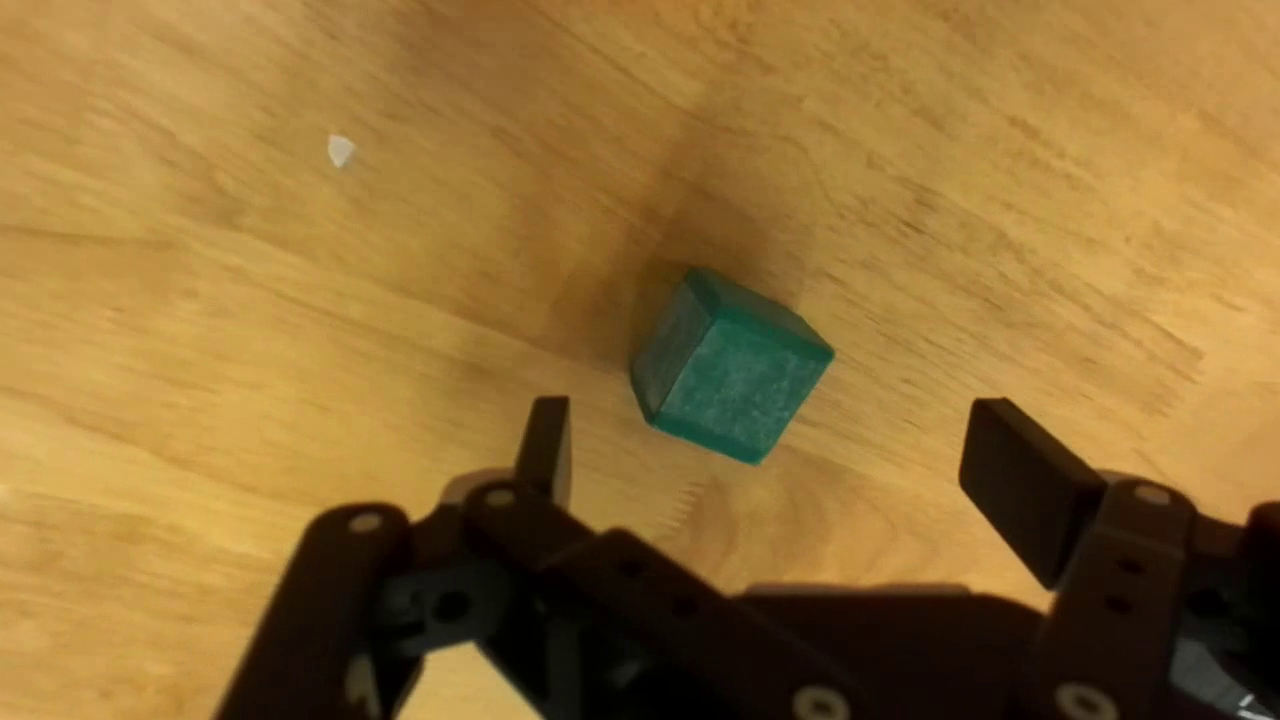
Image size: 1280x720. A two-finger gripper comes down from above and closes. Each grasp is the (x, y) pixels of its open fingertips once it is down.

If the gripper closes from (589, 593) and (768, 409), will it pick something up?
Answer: No

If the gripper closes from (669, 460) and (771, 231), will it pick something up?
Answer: Yes

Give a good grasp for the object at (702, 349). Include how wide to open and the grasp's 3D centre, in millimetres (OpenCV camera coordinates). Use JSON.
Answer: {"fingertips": [[630, 462], [813, 232]], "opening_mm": 73, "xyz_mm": [18, -3, 180]}

